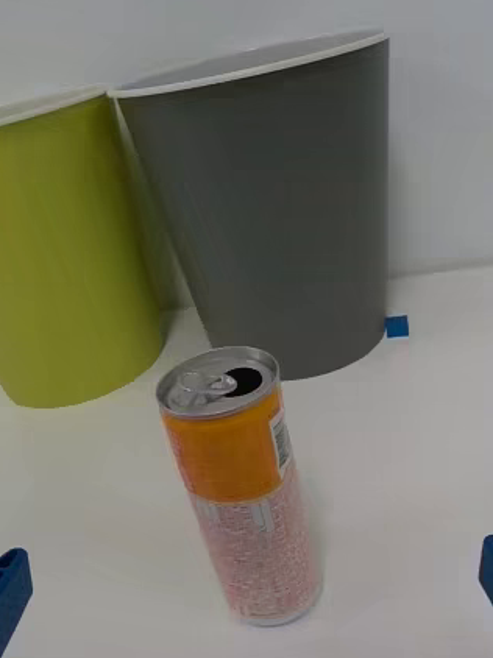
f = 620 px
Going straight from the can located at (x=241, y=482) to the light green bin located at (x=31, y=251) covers 29.1cm.
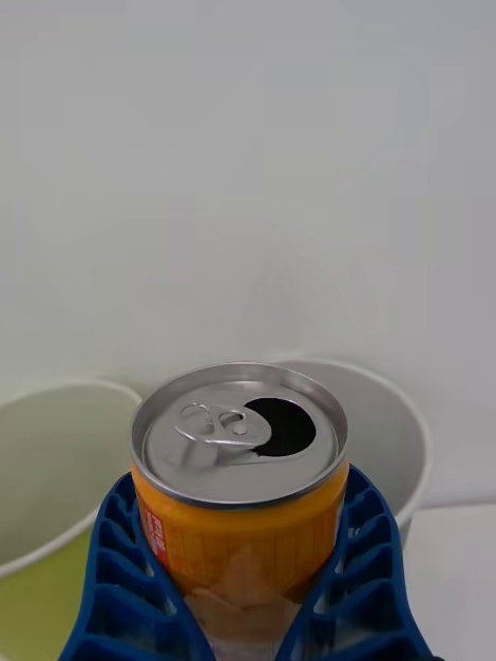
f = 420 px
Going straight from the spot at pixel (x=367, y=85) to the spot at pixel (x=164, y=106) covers 14.9cm.
